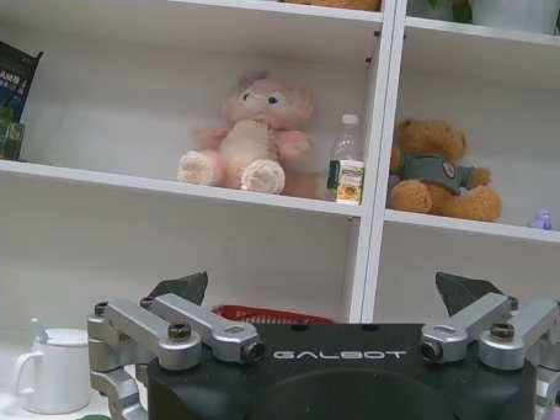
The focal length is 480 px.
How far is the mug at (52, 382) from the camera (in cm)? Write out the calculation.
Physical span ≈ 11.6 cm
Edges: (52, 328), (52, 414)
Span in pixels = 414 − 328 = 86 px
Distance from the camera = focal length × physical span / span in pixels = 480 × 11.6 / 86 = 64.7 cm
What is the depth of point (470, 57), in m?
0.944
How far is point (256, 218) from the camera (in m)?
1.055
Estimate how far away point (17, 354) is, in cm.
88.7
